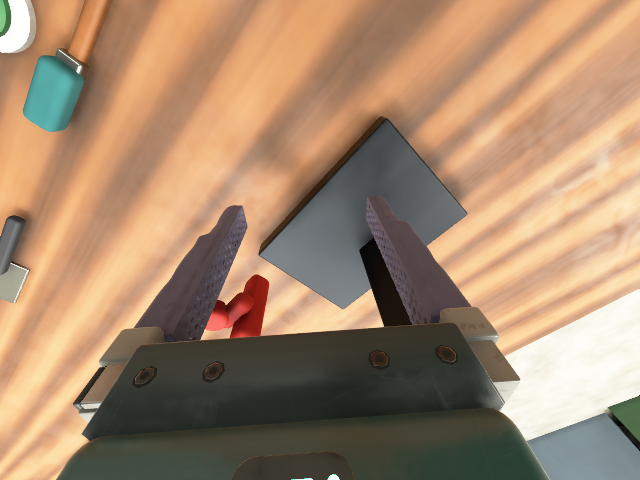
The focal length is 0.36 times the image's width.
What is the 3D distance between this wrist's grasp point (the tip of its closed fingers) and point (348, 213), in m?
0.049

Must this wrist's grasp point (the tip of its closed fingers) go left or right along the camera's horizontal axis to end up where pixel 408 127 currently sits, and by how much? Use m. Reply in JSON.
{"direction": "right", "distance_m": 0.076}

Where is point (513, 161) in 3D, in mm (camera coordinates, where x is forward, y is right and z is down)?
(206, 160, -65)

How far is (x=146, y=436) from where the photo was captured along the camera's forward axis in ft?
0.149

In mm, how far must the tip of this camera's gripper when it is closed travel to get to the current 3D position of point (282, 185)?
53

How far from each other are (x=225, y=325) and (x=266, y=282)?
4.4cm

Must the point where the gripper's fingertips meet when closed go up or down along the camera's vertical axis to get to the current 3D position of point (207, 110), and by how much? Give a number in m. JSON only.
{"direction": "up", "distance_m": 0.073}

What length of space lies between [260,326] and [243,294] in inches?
0.81

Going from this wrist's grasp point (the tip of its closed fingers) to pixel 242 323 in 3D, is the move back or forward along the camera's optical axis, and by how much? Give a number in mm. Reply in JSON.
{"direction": "back", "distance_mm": 33}

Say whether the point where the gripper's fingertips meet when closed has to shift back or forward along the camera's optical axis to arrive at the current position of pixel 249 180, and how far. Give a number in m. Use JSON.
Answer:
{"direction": "forward", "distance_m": 0.036}

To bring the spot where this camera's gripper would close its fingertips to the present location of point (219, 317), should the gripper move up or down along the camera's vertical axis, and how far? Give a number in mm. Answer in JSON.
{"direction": "down", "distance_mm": 58}

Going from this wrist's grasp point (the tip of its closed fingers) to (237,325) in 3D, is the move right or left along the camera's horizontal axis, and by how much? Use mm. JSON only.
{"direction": "left", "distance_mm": 35}

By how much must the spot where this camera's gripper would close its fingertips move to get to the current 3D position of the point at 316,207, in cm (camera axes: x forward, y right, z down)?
(3.2, 0.7, -0.7)

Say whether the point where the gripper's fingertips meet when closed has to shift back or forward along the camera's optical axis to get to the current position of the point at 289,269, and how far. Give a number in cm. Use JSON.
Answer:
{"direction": "forward", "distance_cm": 6.4}

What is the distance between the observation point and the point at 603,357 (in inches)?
71.22

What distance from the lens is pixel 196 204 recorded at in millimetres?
212

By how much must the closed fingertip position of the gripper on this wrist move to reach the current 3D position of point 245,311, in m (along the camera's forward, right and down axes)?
(-0.029, -0.032, 0.058)

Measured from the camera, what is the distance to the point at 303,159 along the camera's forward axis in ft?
0.645

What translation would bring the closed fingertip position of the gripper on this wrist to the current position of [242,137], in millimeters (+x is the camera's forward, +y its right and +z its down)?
(19, -49, -58)

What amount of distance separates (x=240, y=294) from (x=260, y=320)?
0.019 meters
